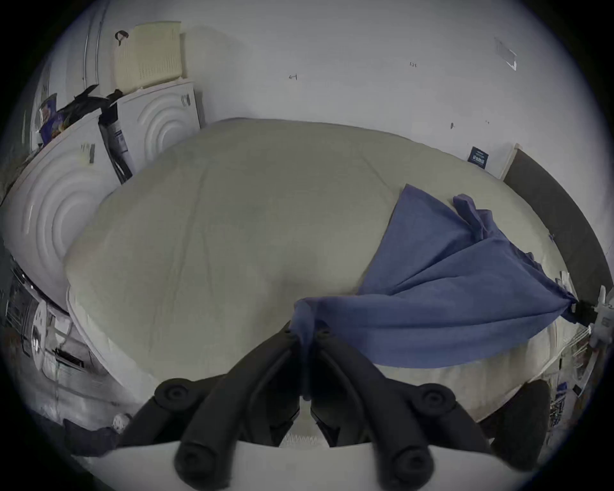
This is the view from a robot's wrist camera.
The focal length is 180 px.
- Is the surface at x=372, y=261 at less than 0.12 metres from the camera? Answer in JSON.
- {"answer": false}
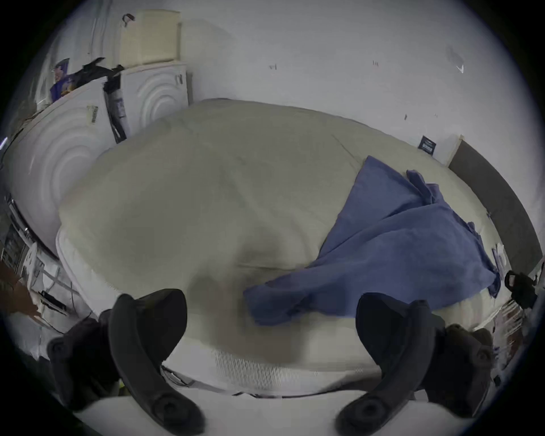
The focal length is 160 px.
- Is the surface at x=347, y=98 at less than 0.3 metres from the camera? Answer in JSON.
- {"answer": false}
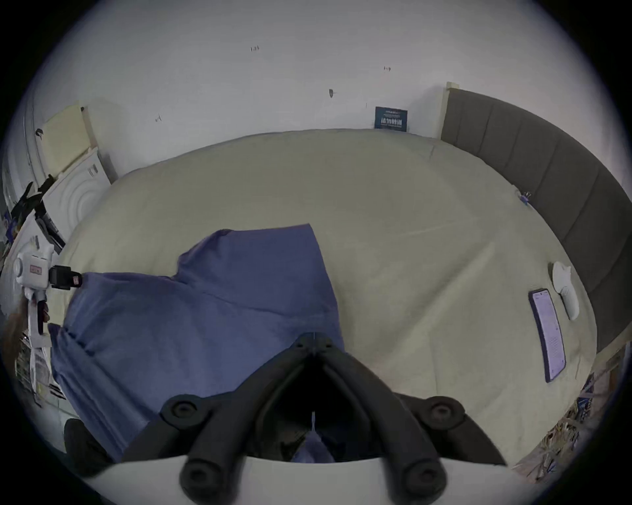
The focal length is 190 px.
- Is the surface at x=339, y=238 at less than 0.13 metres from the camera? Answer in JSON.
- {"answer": false}
